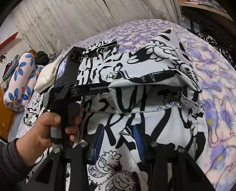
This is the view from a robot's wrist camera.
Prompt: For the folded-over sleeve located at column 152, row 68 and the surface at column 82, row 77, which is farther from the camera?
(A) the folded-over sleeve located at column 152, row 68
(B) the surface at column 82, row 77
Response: B

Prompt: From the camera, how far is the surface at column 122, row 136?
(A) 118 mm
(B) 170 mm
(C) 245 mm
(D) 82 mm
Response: B

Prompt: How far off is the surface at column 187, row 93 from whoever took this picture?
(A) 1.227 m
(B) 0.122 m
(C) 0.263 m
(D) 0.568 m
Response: B

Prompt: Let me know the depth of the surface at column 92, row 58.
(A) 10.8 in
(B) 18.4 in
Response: B

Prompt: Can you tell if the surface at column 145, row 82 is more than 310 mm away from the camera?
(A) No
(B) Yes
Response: A

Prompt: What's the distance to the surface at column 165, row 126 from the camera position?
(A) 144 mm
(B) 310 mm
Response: A

